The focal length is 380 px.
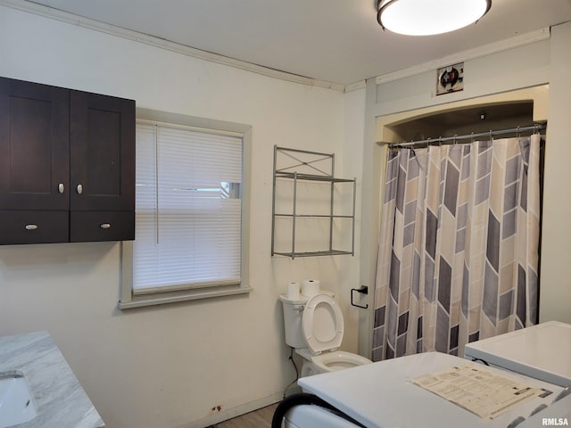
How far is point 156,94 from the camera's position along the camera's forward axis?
2359 millimetres

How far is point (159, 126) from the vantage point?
7.80 feet

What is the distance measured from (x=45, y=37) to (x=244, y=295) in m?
1.96

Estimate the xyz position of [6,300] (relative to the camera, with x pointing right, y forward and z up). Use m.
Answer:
(-1.42, 1.95, -0.44)

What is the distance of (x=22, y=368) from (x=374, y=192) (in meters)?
2.47

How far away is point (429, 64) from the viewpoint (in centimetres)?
268

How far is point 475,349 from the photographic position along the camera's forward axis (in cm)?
160

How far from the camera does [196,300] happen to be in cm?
256

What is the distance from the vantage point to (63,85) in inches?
81.4

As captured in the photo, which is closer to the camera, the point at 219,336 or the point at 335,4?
the point at 335,4

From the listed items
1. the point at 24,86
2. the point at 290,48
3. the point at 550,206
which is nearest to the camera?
the point at 24,86

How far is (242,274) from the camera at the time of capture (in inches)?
108

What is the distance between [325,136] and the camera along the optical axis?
319 centimetres

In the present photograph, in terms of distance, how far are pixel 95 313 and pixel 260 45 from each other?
1908 mm

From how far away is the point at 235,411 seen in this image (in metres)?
2.73

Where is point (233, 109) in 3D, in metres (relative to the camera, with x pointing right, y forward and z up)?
(-0.37, 2.69, 0.74)

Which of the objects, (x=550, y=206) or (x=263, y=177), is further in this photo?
(x=263, y=177)

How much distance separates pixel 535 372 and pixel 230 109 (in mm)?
2246

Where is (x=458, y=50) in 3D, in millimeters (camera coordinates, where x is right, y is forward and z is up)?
(1113, 2461, 1056)

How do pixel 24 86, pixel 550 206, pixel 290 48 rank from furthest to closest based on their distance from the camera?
1. pixel 290 48
2. pixel 550 206
3. pixel 24 86

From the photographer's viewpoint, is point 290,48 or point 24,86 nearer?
point 24,86

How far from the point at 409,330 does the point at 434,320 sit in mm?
235

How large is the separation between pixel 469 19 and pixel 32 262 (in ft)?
8.04
